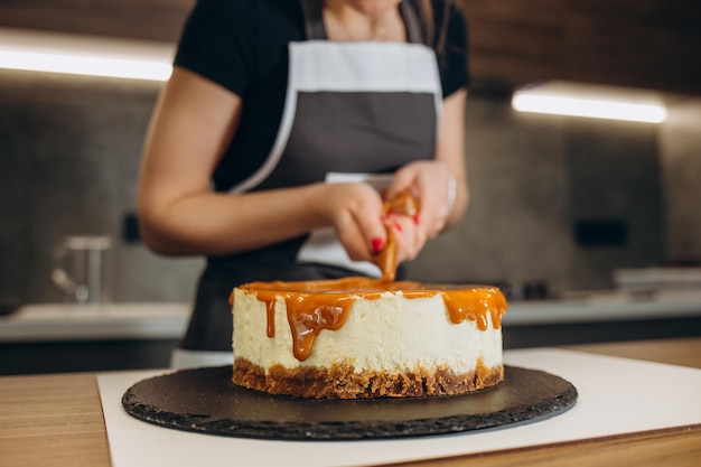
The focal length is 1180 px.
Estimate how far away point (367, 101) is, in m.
1.172
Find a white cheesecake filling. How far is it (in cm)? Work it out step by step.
Pixel: (370, 336)
Endpoints: (235, 332), (499, 341)
Size in the image = √((499 − 235)² + (341 − 332)²) = 264 px
Actual size ≈ 18.1 cm
Depth = focal length × actual size / size in the image = 1180 × 18.1 / 264 = 80.9 cm
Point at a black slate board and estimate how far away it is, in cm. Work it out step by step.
Pixel: (337, 417)
Endpoints: (125, 410), (576, 400)
Size in the image = √((576 − 125)² + (410 − 400)²) = 451 px
Actual size ≈ 28.0 cm
Depth = focal length × actual size / size in the image = 1180 × 28.0 / 451 = 73.3 cm
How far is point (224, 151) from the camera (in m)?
1.143
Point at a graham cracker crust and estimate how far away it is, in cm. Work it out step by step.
Pixel: (364, 381)
Endpoints: (232, 379), (501, 381)
Size in the image = √((501 − 232)² + (381 − 379)²) = 269 px
Actual size ≈ 18.2 cm
Depth = focal length × actual size / size in the image = 1180 × 18.2 / 269 = 79.8 cm
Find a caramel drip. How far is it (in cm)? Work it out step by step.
Pixel: (344, 293)
Endpoints: (232, 296), (505, 300)
Size in the image = √((505 − 232)² + (300 − 296)²) = 273 px
Actual size ≈ 18.9 cm
Depth = focal length × actual size / size in the image = 1180 × 18.9 / 273 = 81.7 cm
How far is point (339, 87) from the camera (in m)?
1.163
